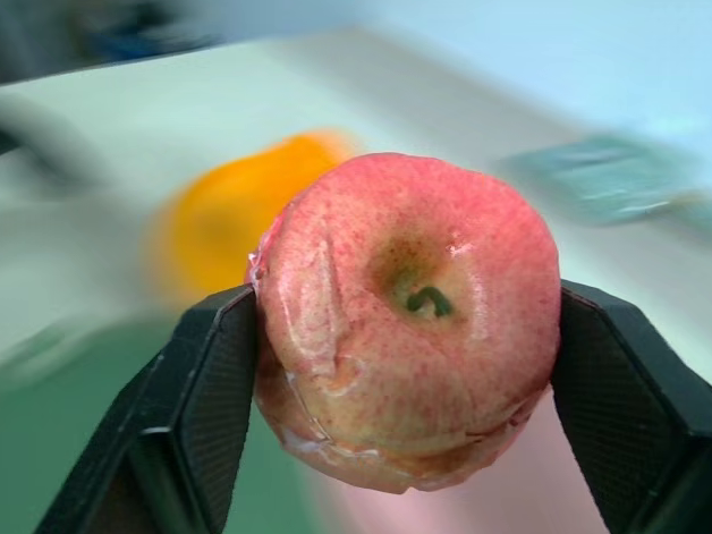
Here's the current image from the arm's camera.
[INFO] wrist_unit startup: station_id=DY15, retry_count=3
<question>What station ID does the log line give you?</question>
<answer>DY15</answer>
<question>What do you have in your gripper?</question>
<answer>An apple.</answer>
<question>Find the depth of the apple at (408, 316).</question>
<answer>83 millimetres</answer>
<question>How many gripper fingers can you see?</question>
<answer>I can see two gripper fingers.</answer>
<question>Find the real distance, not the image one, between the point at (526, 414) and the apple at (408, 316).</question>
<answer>28 millimetres</answer>
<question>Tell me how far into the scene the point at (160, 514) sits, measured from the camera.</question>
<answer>62 millimetres</answer>
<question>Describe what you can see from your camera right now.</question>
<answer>A red and yellowish apple with a short stem sits between two dark gripper fingers, and it seems to have a clear wrapping around part of it. Behind it, out of focus, are a bright orange object, a pale teal item and a light surface with green and pink areas.</answer>
